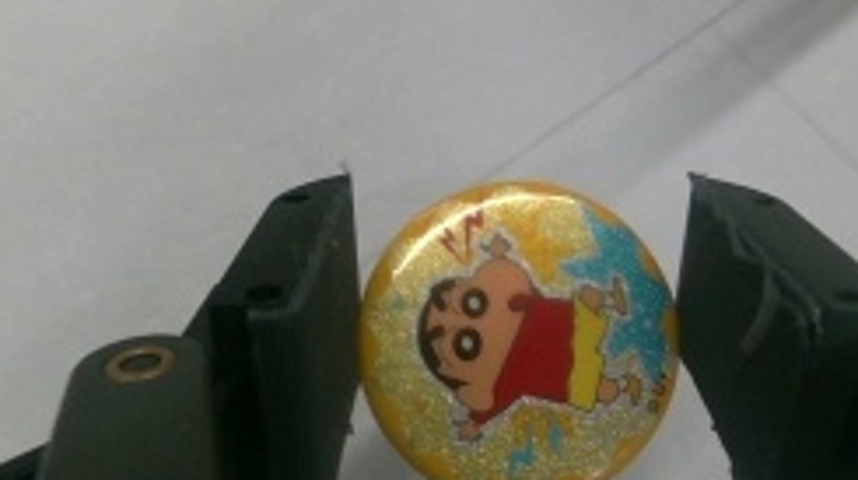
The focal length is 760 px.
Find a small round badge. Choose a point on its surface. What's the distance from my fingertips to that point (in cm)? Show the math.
Where the fingertips would meet: at (503, 279), depth ~ 10.8 cm
Small round badge: at (516, 310), depth ~ 9.4 cm
Ahead = object depth - fingertip depth = 9.4 - 10.8 = -1.4 cm
Right of the fingertips ~ 0.1 cm
Down from the fingertips ~ 0.4 cm
Total distance = sqrt(ahead**2 + right**2 + down**2) = sqrt((-1.4)**2 + 0.1**2 + 0.4**2) = 1.5 cm
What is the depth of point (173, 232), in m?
0.148
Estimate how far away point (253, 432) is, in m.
0.083
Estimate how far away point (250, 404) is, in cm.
8.2
